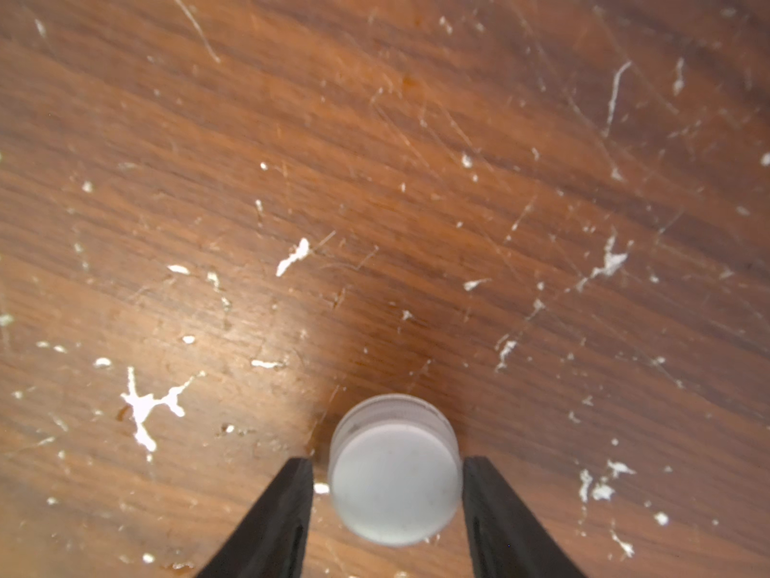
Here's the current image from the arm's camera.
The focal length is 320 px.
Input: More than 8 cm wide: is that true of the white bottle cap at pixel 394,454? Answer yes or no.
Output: No.
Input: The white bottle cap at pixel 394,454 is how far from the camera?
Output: Around 8.6 cm.
